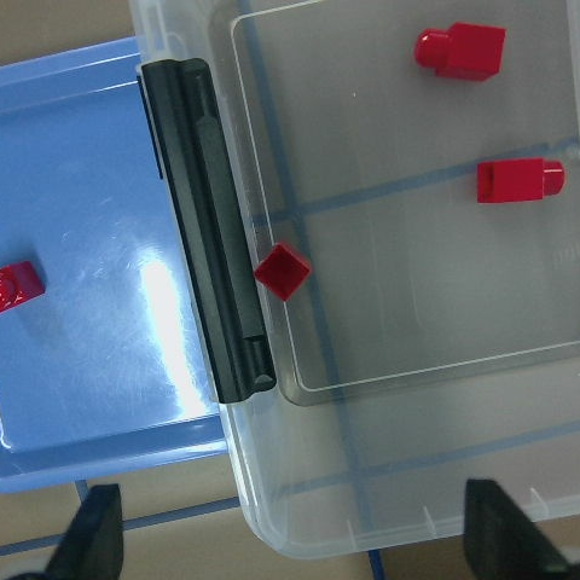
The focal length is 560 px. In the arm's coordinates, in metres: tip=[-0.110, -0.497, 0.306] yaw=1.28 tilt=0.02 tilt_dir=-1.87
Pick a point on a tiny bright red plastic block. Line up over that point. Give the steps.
Tiny bright red plastic block: at (284, 268)
Spot straight below the gripper: (277, 370)
Error right in the picture ≈ 0.008 m
Error up in the picture ≈ 0.046 m
Picture right, in the arm's axes = (cos(yaw), sin(yaw)) = (cos(1.28), sin(1.28)) = (0.287, 0.958)
Picture up, in the arm's axes = (-sin(yaw), cos(yaw)) = (-0.958, 0.287)
Move = error right · picture right + error up · picture up = 0.008 · (0.287, 0.958) + 0.046 · (-0.958, 0.287) = (-0.042, 0.021) m
Goal = tip + move = (-0.110, -0.497) + (-0.042, 0.021) = (-0.152, -0.476) m
Distance to move = √((-0.042)² + 0.021²) = 0.047 m
Lined up before the move (within 0.02 m)? 0.047 ≥ 0.02, so no
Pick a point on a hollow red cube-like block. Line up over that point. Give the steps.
Hollow red cube-like block: at (13, 284)
Spot straight below the gripper: (277, 370)
Error right in the picture ≈ -0.200 m
Error up in the picture ≈ 0.037 m
Picture right, in the arm's axes = (cos(yaw), sin(yaw)) = (cos(1.28), sin(1.28)) = (0.287, 0.958)
Picture up, in the arm's axes = (-sin(yaw), cos(yaw)) = (-0.958, 0.287)
Move = error right · picture right + error up · picture up = -0.200 · (0.287, 0.958) + 0.037 · (-0.958, 0.287) = (-0.093, -0.181) m
Goal = tip + move = (-0.110, -0.497) + (-0.093, -0.181) = (-0.203, -0.678) m
Distance to move = √((-0.093)² + (-0.181)²) = 0.203 m
Lined up before the move (within 0.02 m)? 0.203 ≥ 0.02, so no
